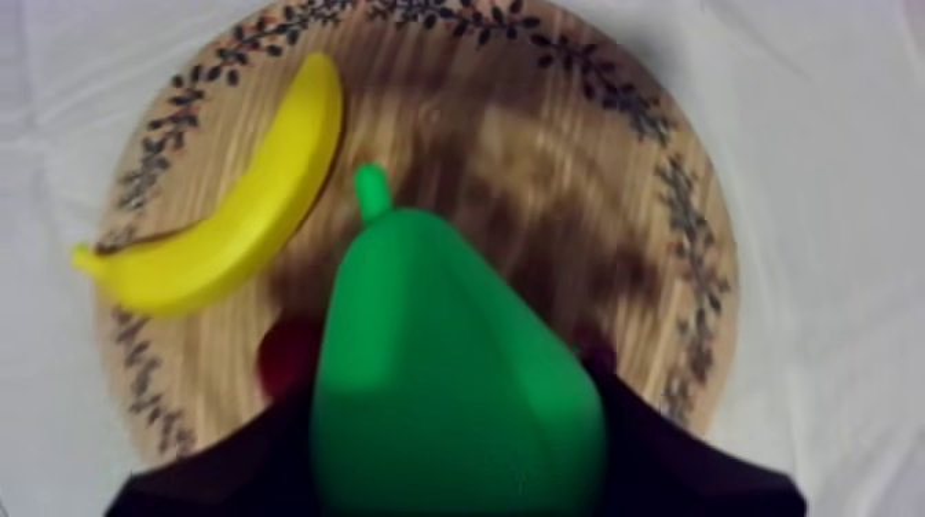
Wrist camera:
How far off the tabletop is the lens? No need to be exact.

The camera is at 23 cm.

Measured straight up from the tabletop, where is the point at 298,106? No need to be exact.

Its height is 3 cm.

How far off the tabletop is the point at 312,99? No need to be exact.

Its height is 3 cm.

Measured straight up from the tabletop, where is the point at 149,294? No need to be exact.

It's 3 cm up.

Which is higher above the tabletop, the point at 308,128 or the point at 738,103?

It's the point at 308,128.

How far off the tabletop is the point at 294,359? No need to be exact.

Its height is 4 cm.

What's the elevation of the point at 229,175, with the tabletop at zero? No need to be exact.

It's 0 cm up.

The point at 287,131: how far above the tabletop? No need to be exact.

Its height is 3 cm.

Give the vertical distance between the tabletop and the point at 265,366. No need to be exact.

It's 3 cm up.

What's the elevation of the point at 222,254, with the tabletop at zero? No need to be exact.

Its height is 3 cm.

